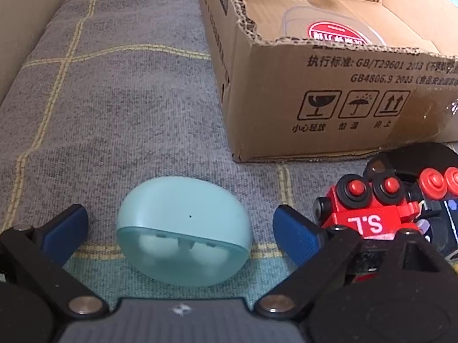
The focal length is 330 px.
line length the red-lidded container at (x=333, y=32) to the cardboard box at (x=381, y=97):
5.7 cm
the teal earbud case at (x=184, y=230) grasp width:
5.7 cm
more remote of the cardboard box at (x=381, y=97) and the teal earbud case at (x=184, y=230):
the cardboard box
closest to lens, the red toy train at (x=381, y=210) or the red-lidded container at (x=333, y=32):
the red toy train
